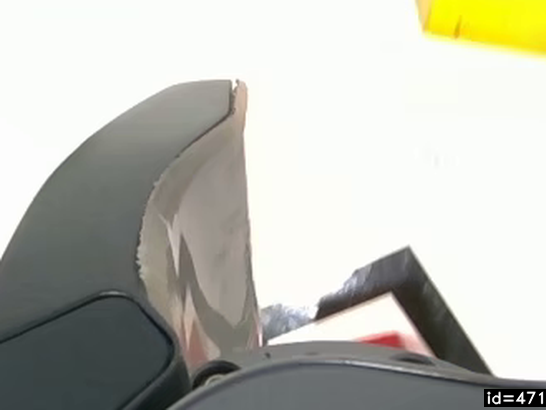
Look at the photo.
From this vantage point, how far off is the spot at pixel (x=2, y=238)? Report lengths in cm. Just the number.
28.6
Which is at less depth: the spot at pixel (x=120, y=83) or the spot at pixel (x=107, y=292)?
spot at pixel (x=107, y=292)
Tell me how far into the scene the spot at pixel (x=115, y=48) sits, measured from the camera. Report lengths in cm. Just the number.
23.1
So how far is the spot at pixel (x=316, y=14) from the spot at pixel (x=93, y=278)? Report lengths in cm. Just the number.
16.2
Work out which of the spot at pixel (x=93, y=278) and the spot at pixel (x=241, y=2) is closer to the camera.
spot at pixel (x=93, y=278)
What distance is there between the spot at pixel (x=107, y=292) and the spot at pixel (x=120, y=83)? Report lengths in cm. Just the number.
17.9
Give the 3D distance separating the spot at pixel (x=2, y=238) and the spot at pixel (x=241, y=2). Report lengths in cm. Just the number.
15.5
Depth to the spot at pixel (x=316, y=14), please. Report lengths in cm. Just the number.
21.5
